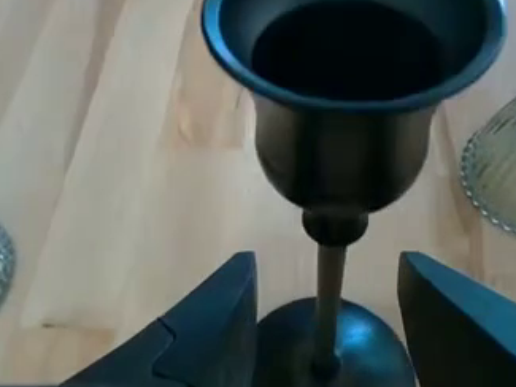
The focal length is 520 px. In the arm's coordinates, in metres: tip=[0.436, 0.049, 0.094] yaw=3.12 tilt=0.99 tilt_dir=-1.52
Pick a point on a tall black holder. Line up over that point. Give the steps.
Tall black holder: pixel (353, 18)
Where the gripper would land: (340, 279)
Error right in the picture ≈ 0.004 m
Error up in the picture ≈ 0.008 m
Picture right, in the arm's axes = (cos(yaw), sin(yaw)) = (cos(3.12), sin(3.12)) = (-1.000, 0.022)
Picture up, in the arm's axes = (-sin(yaw), cos(yaw)) = (-0.022, -1.000)
Move = error right * picture right + error up * picture up = 0.004 * (-1.000, 0.022) + 0.008 * (-0.022, -1.000) = (-0.004, -0.008) m
Goal = tip + move = (0.436, 0.049) + (-0.004, -0.008) = (0.432, 0.041) m
Distance to move = sqrt((-0.004)^2 + (-0.008)^2) = 0.009 m
Already lined up (within 0.02 m)? 0.009 < 0.02, so yes
